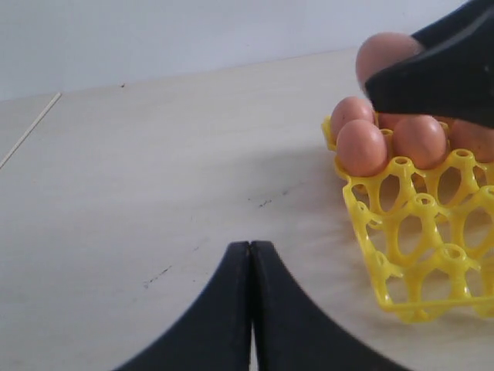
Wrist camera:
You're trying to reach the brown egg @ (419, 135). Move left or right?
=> right
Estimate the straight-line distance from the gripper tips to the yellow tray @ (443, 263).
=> around 17.7 cm
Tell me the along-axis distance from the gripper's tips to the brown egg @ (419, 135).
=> around 20.3 cm
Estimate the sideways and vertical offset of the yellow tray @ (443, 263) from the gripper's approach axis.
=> 12.4 cm right, 7.0 cm down
